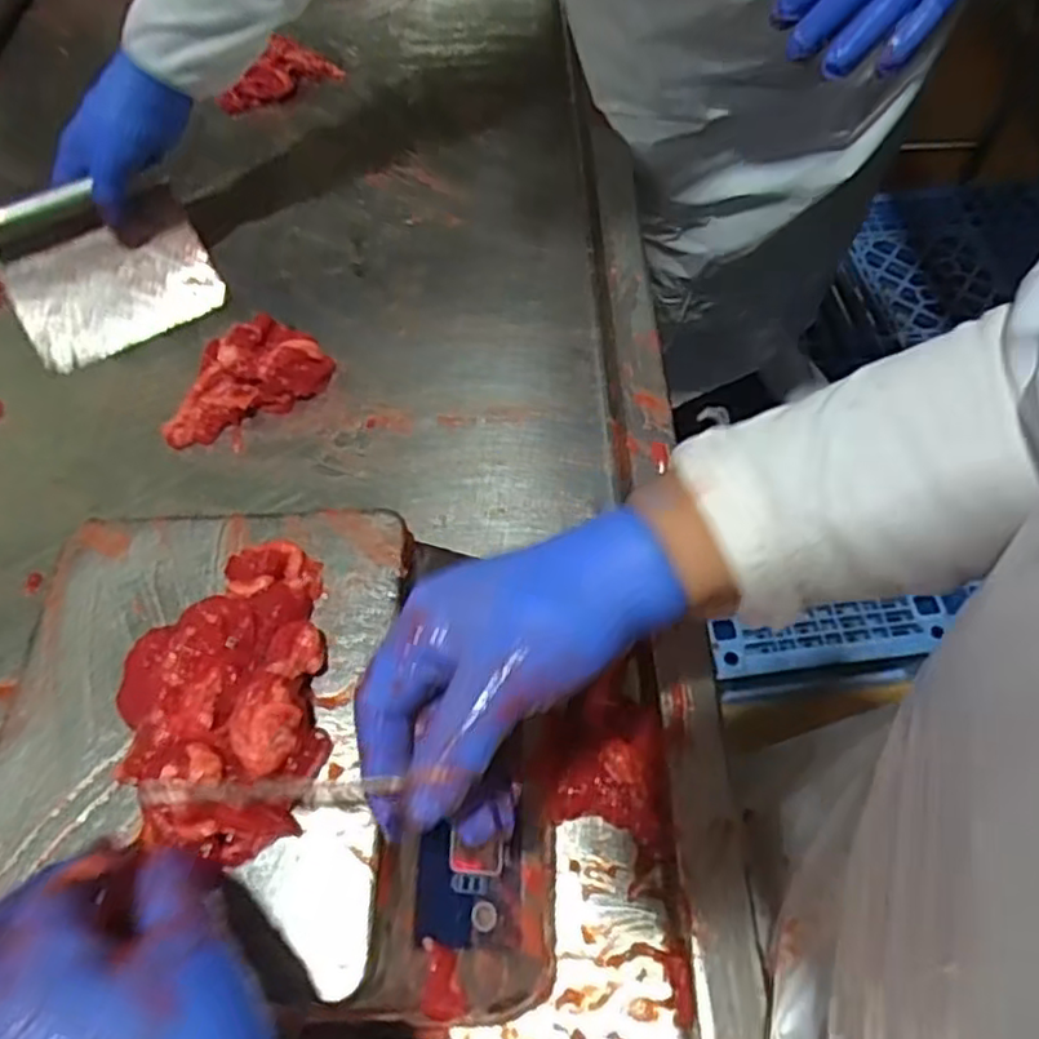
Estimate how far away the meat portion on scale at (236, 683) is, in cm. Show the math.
Edges: (232, 554), (240, 865)
True span ≈ 14.3 cm
Span in the image = √((240 - 232)² + (865 - 554)²) = 311 px
Focal length ≈ 810 px
Distance = focal length · true span / span in the image = 810 · 14.3 / 311 = 37.2 cm
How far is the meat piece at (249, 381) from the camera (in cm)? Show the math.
Edges: (162, 435), (335, 361)
True span ≈ 14.7 cm
Span in the image = √((335 - 162)² + (435 - 361)²) = 188 px
Distance = focal length · true span / span in the image = 810 · 14.7 / 188 = 63.3 cm
